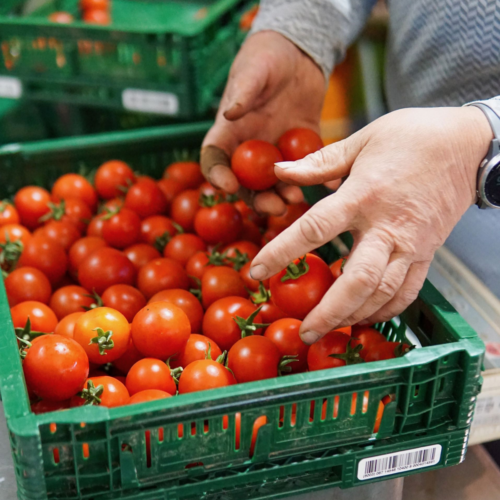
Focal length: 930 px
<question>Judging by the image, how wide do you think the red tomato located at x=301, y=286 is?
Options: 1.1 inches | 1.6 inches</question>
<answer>1.6 inches</answer>
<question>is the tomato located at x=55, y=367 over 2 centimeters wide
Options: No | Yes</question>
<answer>Yes</answer>
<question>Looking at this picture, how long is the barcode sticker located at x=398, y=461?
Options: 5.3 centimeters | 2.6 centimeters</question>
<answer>5.3 centimeters</answer>
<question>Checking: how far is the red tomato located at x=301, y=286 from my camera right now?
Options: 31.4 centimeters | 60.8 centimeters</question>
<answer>60.8 centimeters</answer>
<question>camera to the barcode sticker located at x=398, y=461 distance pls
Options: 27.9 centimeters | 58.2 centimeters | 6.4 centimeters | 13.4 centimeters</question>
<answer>58.2 centimeters</answer>
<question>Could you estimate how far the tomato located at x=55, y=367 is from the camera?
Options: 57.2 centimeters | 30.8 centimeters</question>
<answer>57.2 centimeters</answer>
